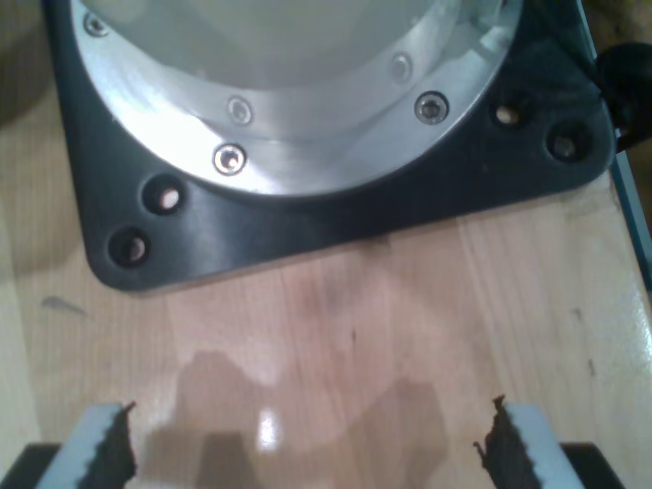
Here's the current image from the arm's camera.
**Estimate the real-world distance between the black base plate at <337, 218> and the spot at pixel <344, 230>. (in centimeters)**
0.4 centimeters

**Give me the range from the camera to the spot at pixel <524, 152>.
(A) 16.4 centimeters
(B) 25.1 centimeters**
A

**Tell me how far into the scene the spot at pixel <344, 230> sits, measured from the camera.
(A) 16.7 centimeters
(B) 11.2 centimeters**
A

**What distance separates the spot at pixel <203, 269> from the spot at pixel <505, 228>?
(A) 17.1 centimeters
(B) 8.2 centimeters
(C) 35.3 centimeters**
B

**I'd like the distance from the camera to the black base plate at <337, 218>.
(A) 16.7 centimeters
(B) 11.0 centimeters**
A

